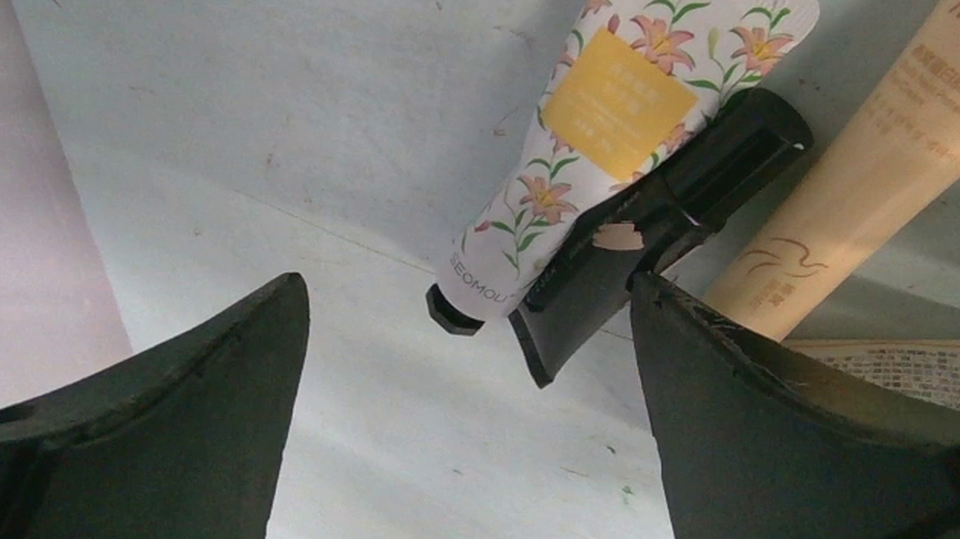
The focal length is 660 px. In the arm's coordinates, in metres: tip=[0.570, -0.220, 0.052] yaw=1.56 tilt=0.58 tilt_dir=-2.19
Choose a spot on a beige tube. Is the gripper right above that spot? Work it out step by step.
Beige tube: pixel (947, 96)
Spot straight below the gripper: (486, 262)
Error right in the picture ≈ 0.077 m
Error up in the picture ≈ 0.054 m
Picture right, in the arm's axes = (cos(yaw), sin(yaw)) = (cos(1.56), sin(1.56)) = (0.011, 1.000)
Picture up, in the arm's axes = (-sin(yaw), cos(yaw)) = (-1.000, 0.011)
Move = error right · picture right + error up · picture up = 0.077 · (0.011, 1.000) + 0.054 · (-1.000, 0.011) = (-0.053, 0.078) m
New position = tip + move = (0.570, -0.220) + (-0.053, 0.078) = (0.517, -0.142) m
Distance to move = √((-0.053)² + 0.078²) = 0.094 m
Lined up (within 0.02 m)? 0.094 ≥ 0.02, so no
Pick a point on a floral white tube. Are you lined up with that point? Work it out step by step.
Floral white tube: pixel (627, 89)
Spot straight below the gripper: (486, 262)
Error right in the picture ≈ 0.026 m
Error up in the picture ≈ 0.044 m
Picture right, in the arm's axes = (cos(yaw), sin(yaw)) = (cos(1.56), sin(1.56)) = (0.011, 1.000)
Picture up, in the arm's axes = (-sin(yaw), cos(yaw)) = (-1.000, 0.011)
Move = error right · picture right + error up · picture up = 0.026 · (0.011, 1.000) + 0.044 · (-1.000, 0.011) = (-0.044, 0.026) m
New position = tip + move = (0.570, -0.220) + (-0.044, 0.026) = (0.526, -0.194) m
Distance to move = √((-0.044)² + 0.026²) = 0.051 m
Lined up (within 0.02 m)? 0.051 ≥ 0.02, so no
